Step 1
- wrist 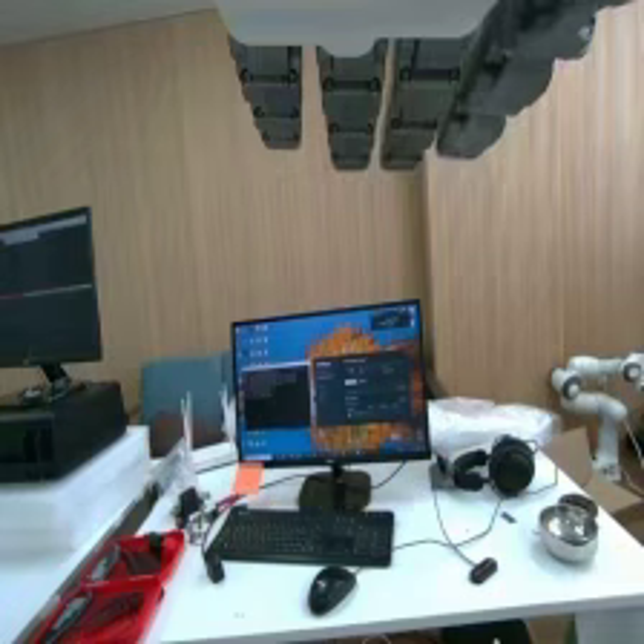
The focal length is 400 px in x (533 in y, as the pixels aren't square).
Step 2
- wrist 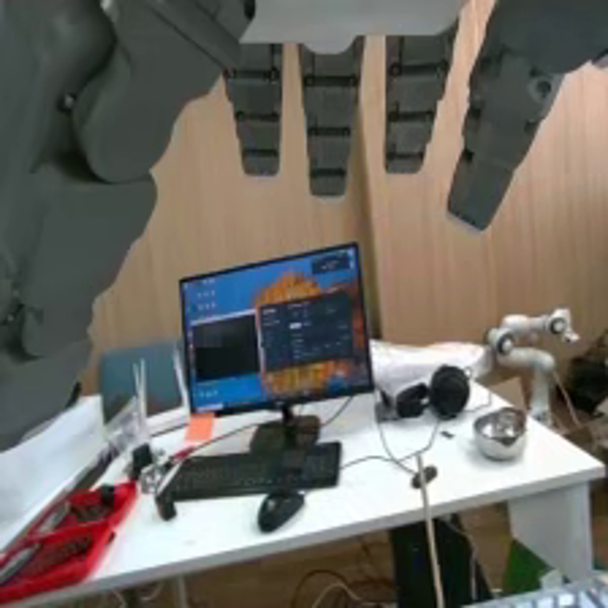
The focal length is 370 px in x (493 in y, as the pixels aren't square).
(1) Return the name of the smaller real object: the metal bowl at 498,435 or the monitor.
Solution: metal bowl
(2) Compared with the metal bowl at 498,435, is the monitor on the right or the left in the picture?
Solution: left
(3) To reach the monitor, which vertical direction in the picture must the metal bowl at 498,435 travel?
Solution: up
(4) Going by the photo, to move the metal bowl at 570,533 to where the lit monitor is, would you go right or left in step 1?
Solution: left
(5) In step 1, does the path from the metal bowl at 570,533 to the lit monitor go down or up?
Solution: up
